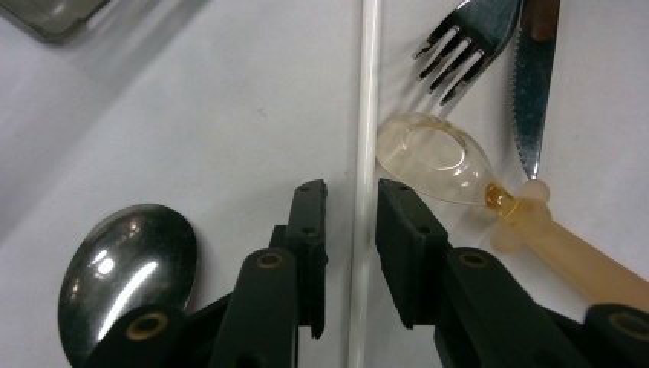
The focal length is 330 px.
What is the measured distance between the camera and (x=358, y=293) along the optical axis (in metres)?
0.112

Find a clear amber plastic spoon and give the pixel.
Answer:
[437,157]

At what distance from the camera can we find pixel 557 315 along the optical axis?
61mm

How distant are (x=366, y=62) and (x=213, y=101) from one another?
0.187ft

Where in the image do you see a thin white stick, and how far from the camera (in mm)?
(369,92), 120 mm

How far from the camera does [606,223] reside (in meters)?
0.122

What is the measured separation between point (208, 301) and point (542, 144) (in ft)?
0.433

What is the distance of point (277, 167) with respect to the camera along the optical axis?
0.115 metres

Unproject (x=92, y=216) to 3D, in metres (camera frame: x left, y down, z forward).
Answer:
(0.076, 0.011, 0.108)

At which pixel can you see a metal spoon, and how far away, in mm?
[126,266], 100 mm

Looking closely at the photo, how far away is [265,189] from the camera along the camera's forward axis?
114mm

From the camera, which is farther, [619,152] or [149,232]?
[619,152]

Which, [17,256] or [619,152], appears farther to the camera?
[619,152]

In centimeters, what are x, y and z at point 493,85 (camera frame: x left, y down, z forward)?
(-6.4, -3.8, 12.5)

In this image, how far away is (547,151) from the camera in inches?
4.87

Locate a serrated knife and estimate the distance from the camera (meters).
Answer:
(530, 92), 0.117 meters

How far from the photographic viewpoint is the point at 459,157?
118 millimetres

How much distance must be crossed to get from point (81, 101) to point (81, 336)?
0.245 ft

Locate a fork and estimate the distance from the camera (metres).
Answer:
[459,46], 0.124 metres

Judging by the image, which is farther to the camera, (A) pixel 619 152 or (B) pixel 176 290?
(A) pixel 619 152

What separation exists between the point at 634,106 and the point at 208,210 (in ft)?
0.543

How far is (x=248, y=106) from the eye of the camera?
11.7cm
